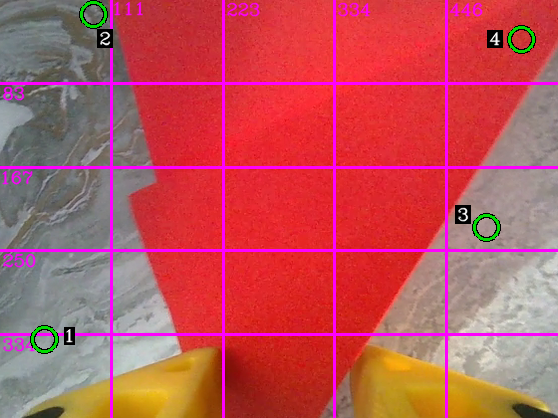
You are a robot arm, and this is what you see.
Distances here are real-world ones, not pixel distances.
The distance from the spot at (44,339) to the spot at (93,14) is 0.105 m.
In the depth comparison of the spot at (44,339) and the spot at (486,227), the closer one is the spot at (486,227).
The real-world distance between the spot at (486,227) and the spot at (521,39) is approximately 0.045 m.
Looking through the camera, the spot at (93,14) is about 0.126 m away.
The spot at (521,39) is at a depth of 0.090 m.
